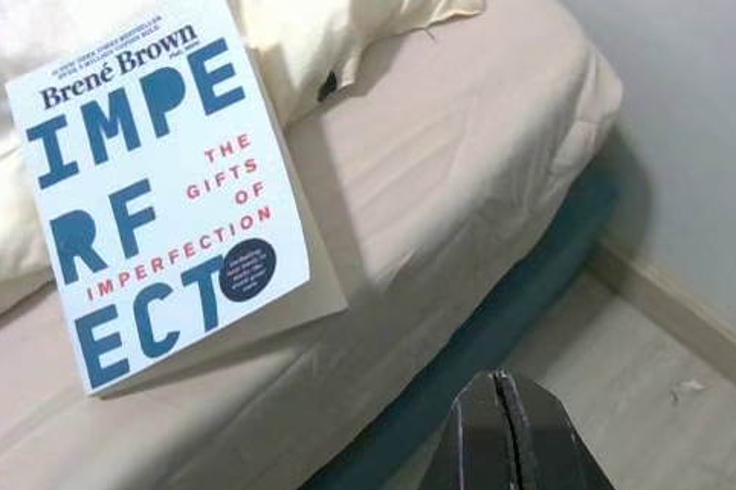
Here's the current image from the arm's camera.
The width of the book is 137mm.
